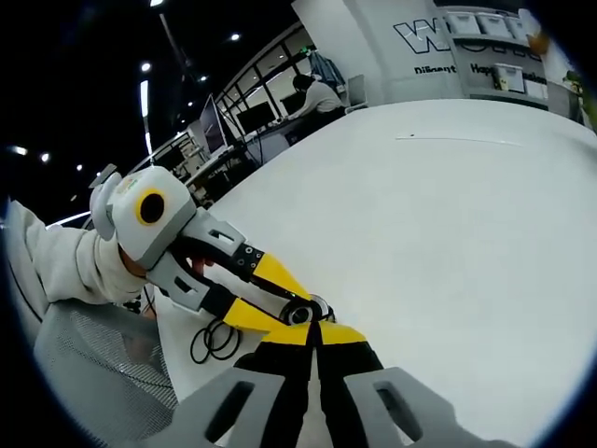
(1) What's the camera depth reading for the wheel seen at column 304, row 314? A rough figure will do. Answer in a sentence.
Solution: It's 138mm away.
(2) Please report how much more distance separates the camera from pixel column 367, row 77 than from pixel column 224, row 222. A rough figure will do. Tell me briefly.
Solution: Roughly 1547mm.
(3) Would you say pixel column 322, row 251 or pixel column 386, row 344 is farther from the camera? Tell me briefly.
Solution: Pixel column 322, row 251, I'd say.
